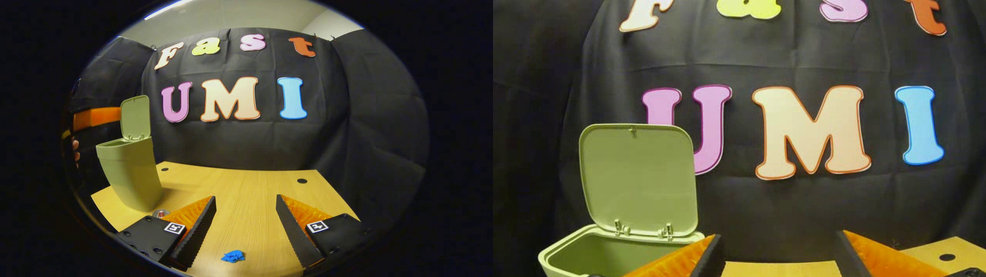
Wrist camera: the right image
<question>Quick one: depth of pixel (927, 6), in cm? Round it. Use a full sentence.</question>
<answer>Relative to the camera, pixel (927, 6) sits at a depth of 63 cm.</answer>
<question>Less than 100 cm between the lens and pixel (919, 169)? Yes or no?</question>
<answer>Yes</answer>
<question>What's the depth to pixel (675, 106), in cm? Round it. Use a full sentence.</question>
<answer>The estimated depth of pixel (675, 106) from the camera is 76 cm.</answer>
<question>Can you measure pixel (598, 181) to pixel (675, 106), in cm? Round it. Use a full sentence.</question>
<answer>From pixel (598, 181) to pixel (675, 106) it is 45 cm.</answer>
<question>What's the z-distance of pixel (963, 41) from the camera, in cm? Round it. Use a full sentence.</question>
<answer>The camera sees pixel (963, 41) at a depth of 60 cm.</answer>
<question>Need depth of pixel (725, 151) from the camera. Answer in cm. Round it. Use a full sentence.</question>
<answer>The distance between the lens and pixel (725, 151) is 73 cm.</answer>
